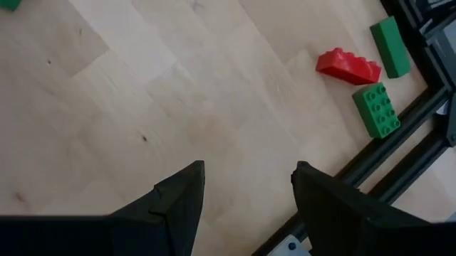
> Could you tell me how long the red block at (343, 66) is in the real world? Measure in meters. A rough figure will do. Return JSON.
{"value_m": 0.07}
> What's the grasp width for the red block at (343, 66)? Measure in meters. A rough figure will do. Return JSON.
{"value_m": 0.03}
> depth of the red block at (343, 66)
Measure in meters. A rough figure will do. Return JSON.
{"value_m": 0.25}
> length the green block at (372, 102) please
Measure in meters. A rough figure will do. Return JSON.
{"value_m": 0.07}
> Q: distance between the red block at (343, 66) and the green block at (372, 102)? Measure in meters. A rough figure will do. Return JSON.
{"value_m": 0.07}
> What's the camera depth reading for the green block at (372, 102)? Measure in meters. A rough figure will do. Return JSON.
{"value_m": 0.28}
